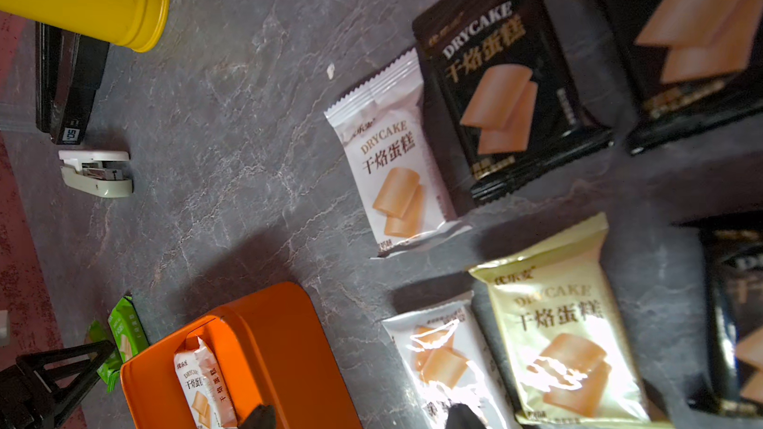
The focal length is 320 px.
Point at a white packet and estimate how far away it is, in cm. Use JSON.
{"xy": [438, 338], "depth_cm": 16.0}
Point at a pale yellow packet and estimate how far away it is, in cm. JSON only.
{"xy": [578, 383], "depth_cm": 13.0}
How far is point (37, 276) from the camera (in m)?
0.591
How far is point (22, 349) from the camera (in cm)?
56.0
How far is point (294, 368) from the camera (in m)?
0.191
